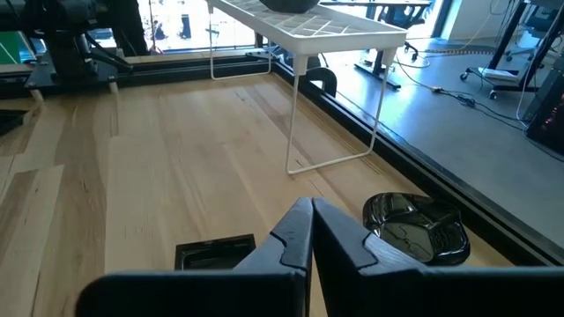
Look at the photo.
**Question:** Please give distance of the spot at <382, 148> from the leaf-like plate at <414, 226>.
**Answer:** About 0.14 m

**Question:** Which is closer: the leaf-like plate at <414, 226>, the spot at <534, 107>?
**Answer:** The leaf-like plate at <414, 226>

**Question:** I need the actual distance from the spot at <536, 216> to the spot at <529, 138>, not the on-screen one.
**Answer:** About 1.09 m

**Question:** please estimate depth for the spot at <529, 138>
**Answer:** About 2.33 m

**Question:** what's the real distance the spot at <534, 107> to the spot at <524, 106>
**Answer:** About 0.41 m

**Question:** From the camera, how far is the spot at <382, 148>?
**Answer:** About 0.38 m

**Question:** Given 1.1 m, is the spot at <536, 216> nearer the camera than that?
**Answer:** No

